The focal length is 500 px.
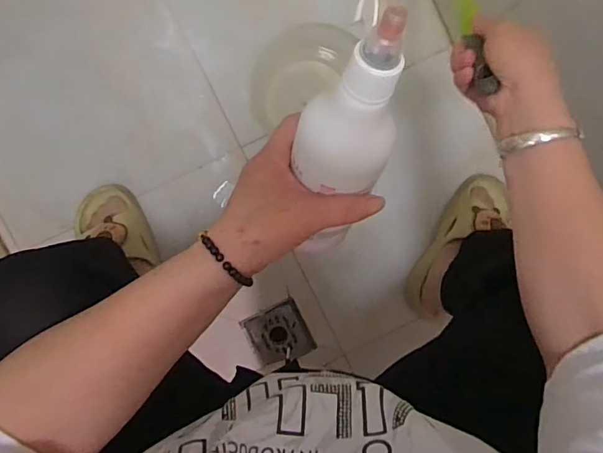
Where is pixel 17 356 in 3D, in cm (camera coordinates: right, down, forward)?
(-18.8, 8.6, 32.9)

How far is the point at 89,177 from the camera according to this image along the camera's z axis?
2.670 feet

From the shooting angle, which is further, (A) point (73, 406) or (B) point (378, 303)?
(B) point (378, 303)

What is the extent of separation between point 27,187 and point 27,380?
1.879 feet

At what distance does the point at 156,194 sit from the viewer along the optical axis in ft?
2.660

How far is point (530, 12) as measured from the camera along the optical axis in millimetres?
603

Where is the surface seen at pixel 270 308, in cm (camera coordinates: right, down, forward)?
(-5.3, 14.0, 84.4)

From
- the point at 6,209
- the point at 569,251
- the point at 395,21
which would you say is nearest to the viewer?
the point at 395,21

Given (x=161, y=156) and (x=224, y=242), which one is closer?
(x=224, y=242)

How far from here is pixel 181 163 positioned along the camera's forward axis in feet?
2.661

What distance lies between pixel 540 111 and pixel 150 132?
0.611 metres

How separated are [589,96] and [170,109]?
59.6 cm

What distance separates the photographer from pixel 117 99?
80.9cm

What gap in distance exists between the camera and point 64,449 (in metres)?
0.324

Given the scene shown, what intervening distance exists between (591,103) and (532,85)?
0.235m

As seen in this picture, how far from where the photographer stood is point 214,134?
80.9 cm

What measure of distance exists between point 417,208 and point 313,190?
1.771 feet

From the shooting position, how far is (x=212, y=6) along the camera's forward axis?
0.798 metres

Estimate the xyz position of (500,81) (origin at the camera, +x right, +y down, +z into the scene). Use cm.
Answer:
(16.2, -11.8, 40.4)

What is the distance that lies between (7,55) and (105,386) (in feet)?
2.235

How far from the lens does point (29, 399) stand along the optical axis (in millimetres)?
308

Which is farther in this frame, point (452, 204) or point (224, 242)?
point (452, 204)

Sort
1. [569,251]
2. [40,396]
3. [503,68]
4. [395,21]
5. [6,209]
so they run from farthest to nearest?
[6,209]
[503,68]
[569,251]
[40,396]
[395,21]
